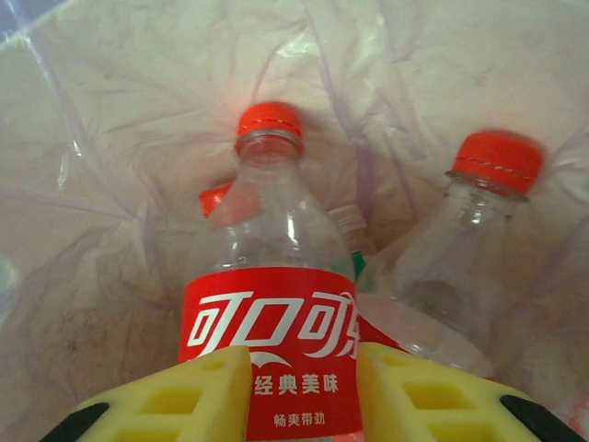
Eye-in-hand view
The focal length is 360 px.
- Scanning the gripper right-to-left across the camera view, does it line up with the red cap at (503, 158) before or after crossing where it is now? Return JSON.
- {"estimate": "before"}
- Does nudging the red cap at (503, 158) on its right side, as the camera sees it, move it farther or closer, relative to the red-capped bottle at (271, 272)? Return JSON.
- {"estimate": "closer"}
